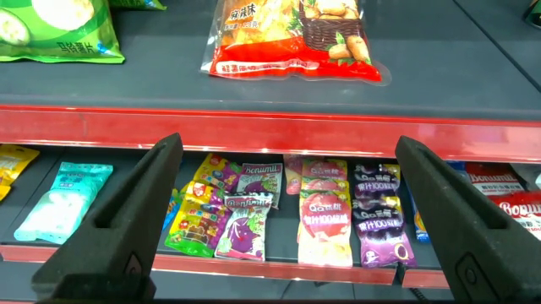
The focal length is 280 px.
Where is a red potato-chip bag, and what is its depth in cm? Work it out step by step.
Pixel: (279, 38)
Edge pixels: (210, 36), (367, 42)
Span in the image = sqrt((367 - 210)^2 + (42 - 36)^2) = 157 px
True span: about 16.4 cm
Depth = focal length * true span / span in the image = 280 * 16.4 / 157 = 29.2 cm
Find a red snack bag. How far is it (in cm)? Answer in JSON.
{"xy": [519, 203], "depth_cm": 62.2}
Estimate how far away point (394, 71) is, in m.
0.301
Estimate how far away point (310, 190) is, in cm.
64.0
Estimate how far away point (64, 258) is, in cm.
6.6
